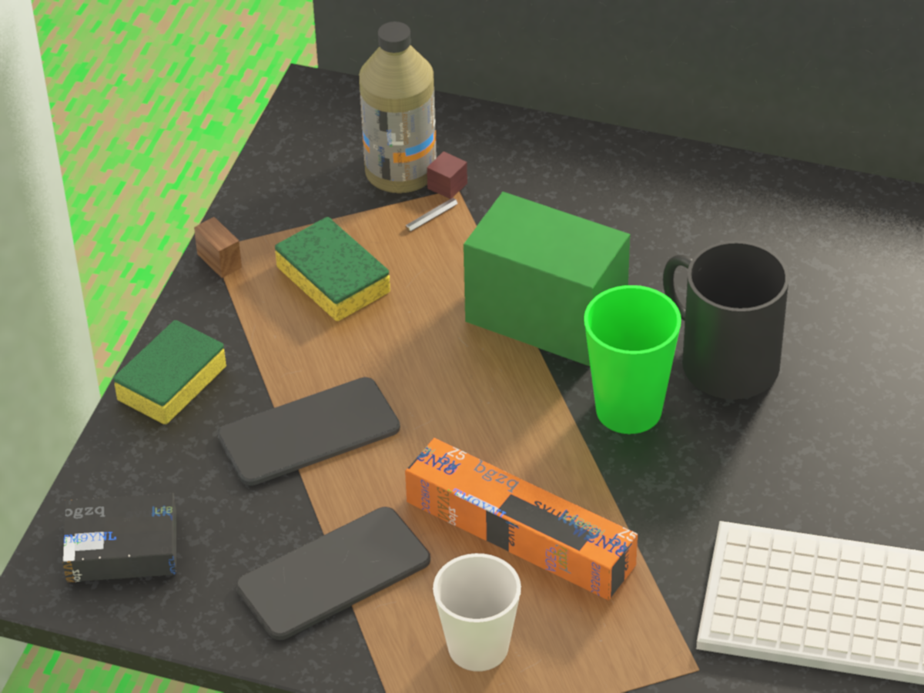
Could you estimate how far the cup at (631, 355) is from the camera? ~2.17 m
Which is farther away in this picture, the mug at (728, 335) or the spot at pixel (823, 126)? the spot at pixel (823, 126)
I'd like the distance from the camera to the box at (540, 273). ~2.27 m
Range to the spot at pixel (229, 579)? ~2.15 m
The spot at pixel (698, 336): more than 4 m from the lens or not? no
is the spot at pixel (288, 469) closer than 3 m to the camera yes
